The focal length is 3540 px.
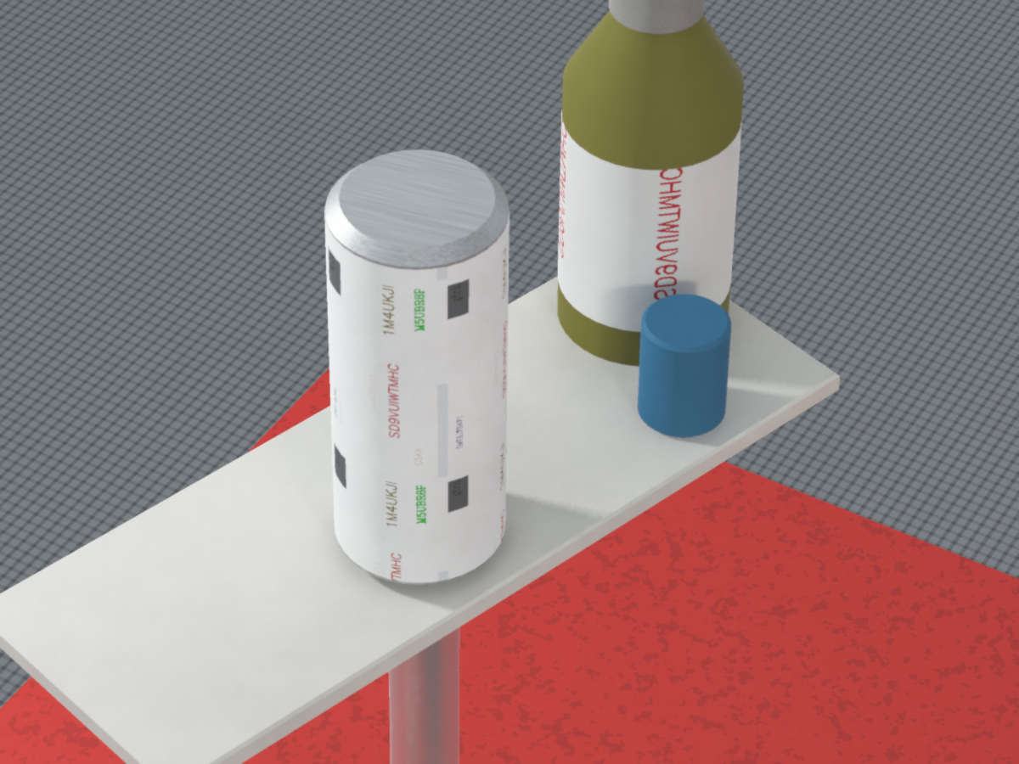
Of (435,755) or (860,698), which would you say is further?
(860,698)

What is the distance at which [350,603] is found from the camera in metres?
1.083

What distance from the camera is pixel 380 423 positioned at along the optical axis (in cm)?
104.2

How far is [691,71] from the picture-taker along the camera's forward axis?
1102 millimetres

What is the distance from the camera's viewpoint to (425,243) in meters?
1.002

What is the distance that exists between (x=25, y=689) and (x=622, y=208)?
1.349ft

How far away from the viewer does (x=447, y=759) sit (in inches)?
47.01

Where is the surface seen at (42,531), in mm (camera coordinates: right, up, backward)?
(-326, -105, -2475)

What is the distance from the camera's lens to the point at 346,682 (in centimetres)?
105.9

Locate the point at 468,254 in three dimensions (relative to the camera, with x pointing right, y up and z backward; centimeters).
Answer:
(-1.2, 3.6, -100.4)

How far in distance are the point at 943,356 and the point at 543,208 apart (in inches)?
13.46

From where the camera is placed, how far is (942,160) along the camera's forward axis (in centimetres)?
280.3

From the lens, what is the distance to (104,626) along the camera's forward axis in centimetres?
107.4

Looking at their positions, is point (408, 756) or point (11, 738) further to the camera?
point (11, 738)

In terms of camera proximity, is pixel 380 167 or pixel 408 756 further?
pixel 408 756

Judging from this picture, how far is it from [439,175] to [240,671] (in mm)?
162

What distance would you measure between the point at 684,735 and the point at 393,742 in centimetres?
23.5

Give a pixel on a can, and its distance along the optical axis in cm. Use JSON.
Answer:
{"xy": [418, 364], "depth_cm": 102.4}
